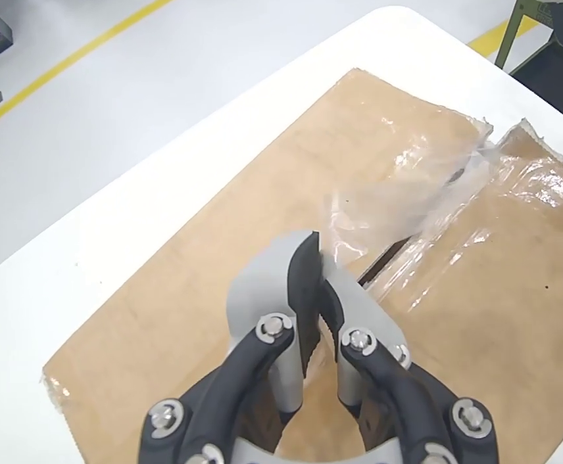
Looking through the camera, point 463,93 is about 40.4 centimeters away.
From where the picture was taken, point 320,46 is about 50.3 centimeters away.
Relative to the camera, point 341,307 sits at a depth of 10.3 centimeters.
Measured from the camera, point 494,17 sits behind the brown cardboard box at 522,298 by 109.4 centimeters.
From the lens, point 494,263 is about 15.4 centimeters away.
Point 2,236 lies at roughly 140.6 centimeters from the camera.
